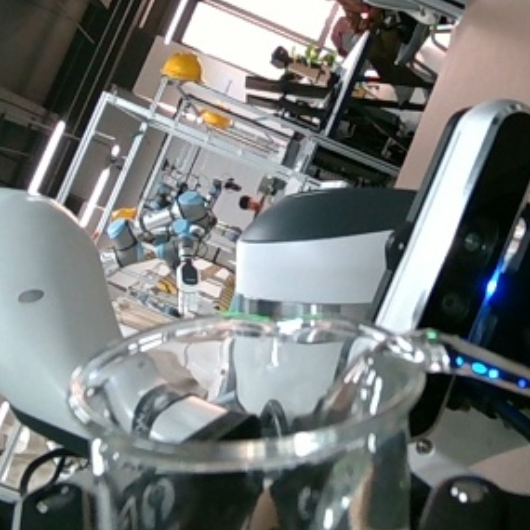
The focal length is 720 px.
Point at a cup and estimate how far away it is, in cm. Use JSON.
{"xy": [253, 484], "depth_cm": 10.2}
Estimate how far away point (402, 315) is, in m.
0.233
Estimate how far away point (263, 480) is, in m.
0.103
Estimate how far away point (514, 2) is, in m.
1.073
